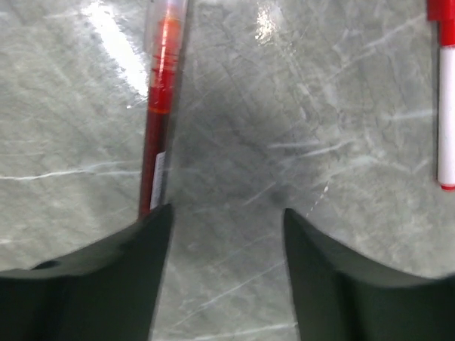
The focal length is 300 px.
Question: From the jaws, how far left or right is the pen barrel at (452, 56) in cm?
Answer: 9.4 cm right.

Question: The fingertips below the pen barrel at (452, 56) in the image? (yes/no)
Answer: Yes.

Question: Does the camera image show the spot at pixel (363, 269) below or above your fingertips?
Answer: Below.

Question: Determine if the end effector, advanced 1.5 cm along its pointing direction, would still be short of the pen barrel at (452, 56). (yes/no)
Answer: Yes.

